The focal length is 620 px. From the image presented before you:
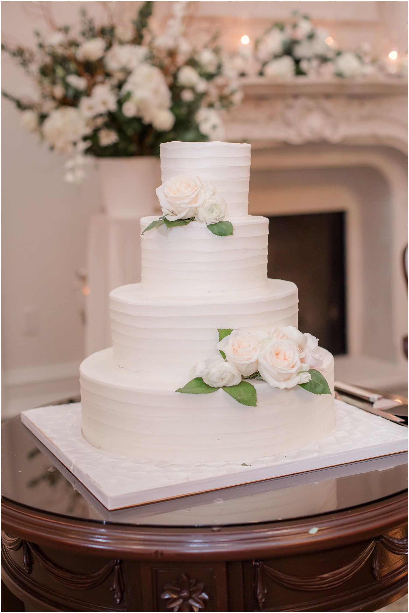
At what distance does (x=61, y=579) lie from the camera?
1175mm

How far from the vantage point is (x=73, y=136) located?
8.91 ft

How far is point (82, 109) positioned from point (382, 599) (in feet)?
7.30

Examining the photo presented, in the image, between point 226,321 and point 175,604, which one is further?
point 226,321

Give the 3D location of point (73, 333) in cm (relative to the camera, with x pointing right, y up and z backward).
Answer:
(-82, -17, -391)

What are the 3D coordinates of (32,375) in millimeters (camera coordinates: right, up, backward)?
(-1045, -416, -3789)

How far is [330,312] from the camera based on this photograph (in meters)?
4.80

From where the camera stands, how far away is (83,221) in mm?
3812

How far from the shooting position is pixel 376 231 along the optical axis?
4.70 m

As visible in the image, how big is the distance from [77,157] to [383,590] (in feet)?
7.18

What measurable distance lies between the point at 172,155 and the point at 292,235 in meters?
3.19

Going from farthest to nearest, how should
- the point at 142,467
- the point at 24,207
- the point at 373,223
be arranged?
1. the point at 373,223
2. the point at 24,207
3. the point at 142,467

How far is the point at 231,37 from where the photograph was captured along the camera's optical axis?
12.5 feet

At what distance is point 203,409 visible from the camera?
1341 mm

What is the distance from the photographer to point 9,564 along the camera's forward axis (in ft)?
4.35

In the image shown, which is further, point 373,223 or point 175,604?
point 373,223

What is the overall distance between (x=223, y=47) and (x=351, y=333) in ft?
7.61

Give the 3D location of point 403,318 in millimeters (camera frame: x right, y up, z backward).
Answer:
(1448, -90, -4543)

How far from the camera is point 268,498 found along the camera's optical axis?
1.20 metres

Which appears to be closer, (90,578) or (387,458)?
(90,578)

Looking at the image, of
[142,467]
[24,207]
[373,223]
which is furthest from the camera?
[373,223]

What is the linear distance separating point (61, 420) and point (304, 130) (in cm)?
274

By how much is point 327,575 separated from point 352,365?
3.67m
